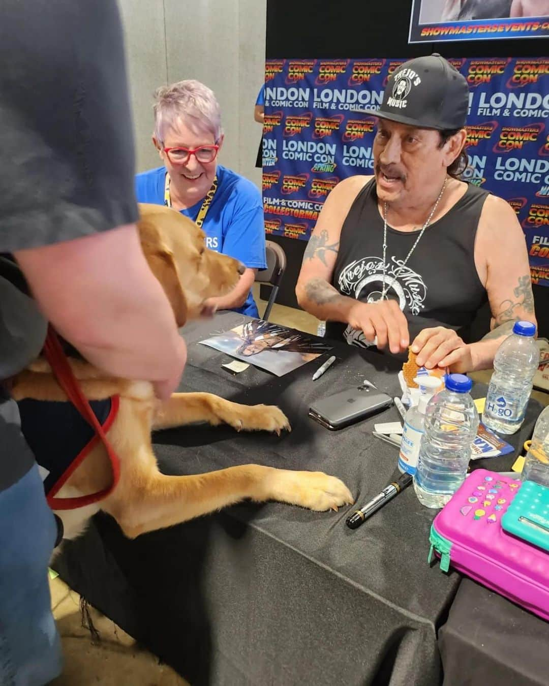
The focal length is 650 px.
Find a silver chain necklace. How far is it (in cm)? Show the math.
Position in the image: (411, 250)
Endpoints: (379, 299), (445, 178)
Size in the image = √((445 - 379)² + (299 - 178)²) = 138 px
Real size ≈ 34.2 cm
Distance = focal length · real size / size in the image = 650 · 34.2 / 138 = 161.1 cm
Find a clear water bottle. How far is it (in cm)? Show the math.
Position in the image: (445, 442)
Endpoints: (431, 507), (462, 374)
Size in the image = √((462 - 431)² + (507 - 374)²) = 137 px
Real size ≈ 19.7 cm
Distance = focal length · real size / size in the image = 650 · 19.7 / 137 = 93.5 cm
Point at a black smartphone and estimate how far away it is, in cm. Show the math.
Position in the image: (348, 407)
Endpoints: (309, 416), (392, 398)
Size in the image = √((392 - 309)² + (416 - 398)²) = 85 px
Real size ≈ 14.6 cm
Distance = focal length · real size / size in the image = 650 · 14.6 / 85 = 111.6 cm
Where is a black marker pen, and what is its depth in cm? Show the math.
Position in the image: (378, 501)
Endpoints: (347, 525), (410, 475)
Size in the image = √((410 - 347)² + (525 - 475)²) = 80 px
Real size ≈ 11.3 cm
Distance = focal length · real size / size in the image = 650 · 11.3 / 80 = 91.8 cm
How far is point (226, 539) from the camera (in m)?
0.926
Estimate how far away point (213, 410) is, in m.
1.097
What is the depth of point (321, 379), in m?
1.233
